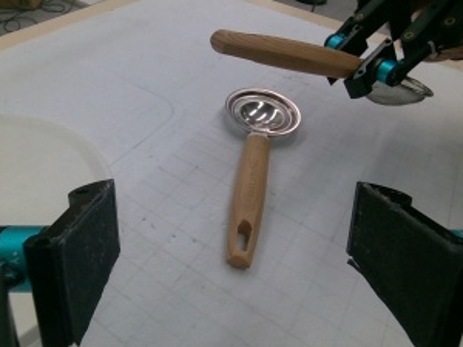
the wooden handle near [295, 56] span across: 16mm
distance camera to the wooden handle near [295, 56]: 206mm
